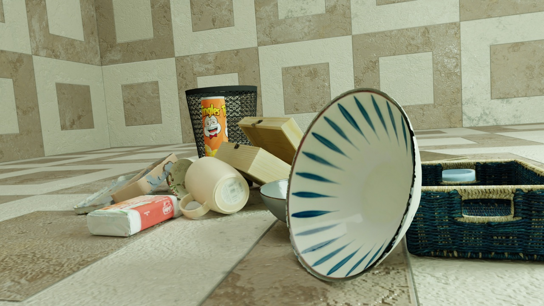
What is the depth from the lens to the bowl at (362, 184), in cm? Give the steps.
Opposite edges: (351, 89), (351, 279)
True size across the view ≈ 18.1 cm
Size in the image = 279 - 89 = 190 px
Focal length ≈ 390 px
Depth = focal length × true size / size in the image = 390 × 18.1 / 190 = 37.2 cm
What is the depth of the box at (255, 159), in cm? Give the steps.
Opposite edges: (216, 152), (295, 152)
True size across the view ≈ 14.8 cm
Size in the image = 295 - 216 = 79 px
Depth = focal length × true size / size in the image = 390 × 14.8 / 79 = 73.1 cm
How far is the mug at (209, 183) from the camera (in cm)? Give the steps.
Opposite edges: (180, 199), (248, 199)
True size across the view ≈ 10.9 cm
Size in the image = 248 - 180 = 68 px
Depth = focal length × true size / size in the image = 390 × 10.9 / 68 = 62.5 cm
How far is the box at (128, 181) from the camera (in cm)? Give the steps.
Opposite edges: (73, 207), (175, 161)
True size across the view ≈ 22.4 cm
Size in the image = √((175 - 73)² + (207 - 161)²) = 112 px
Depth = focal length × true size / size in the image = 390 × 22.4 / 112 = 78.0 cm
